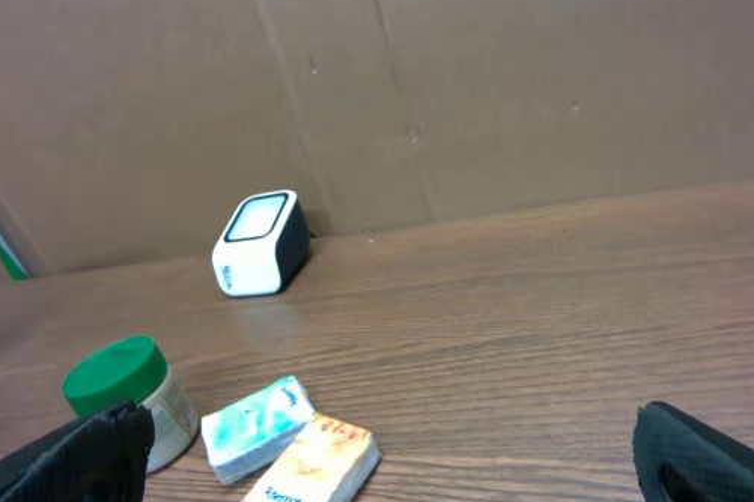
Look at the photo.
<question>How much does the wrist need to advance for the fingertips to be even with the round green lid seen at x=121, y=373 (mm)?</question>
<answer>200</answer>
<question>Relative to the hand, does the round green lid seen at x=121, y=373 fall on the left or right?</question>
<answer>left</answer>
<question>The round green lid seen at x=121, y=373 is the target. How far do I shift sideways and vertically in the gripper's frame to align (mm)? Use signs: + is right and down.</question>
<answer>-200, 153</answer>
